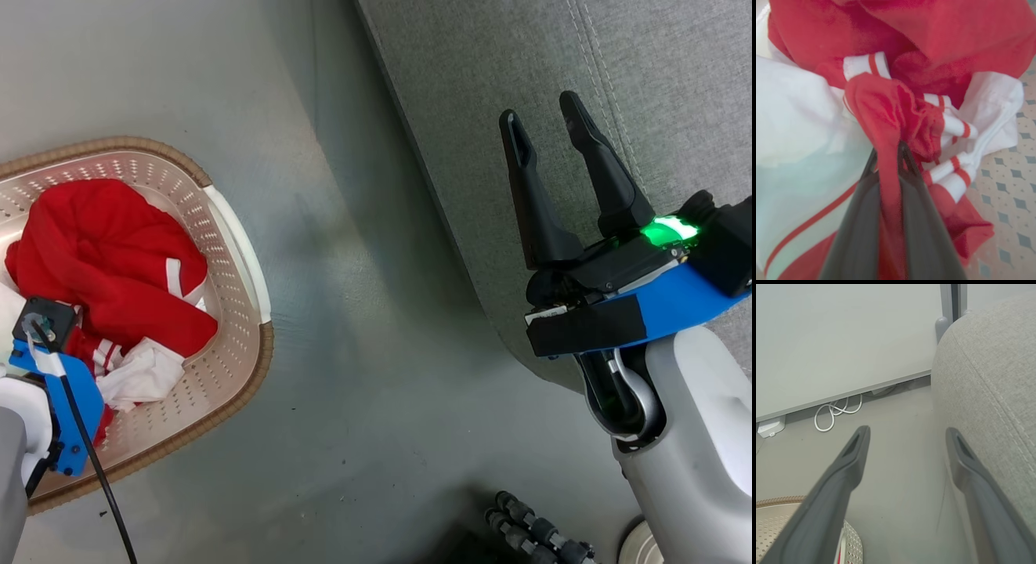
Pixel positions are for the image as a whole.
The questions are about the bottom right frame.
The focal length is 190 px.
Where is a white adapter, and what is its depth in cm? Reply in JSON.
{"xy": [771, 426], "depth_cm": 74.2}
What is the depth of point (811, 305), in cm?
49.0
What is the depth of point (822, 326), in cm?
53.1
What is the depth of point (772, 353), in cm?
56.1
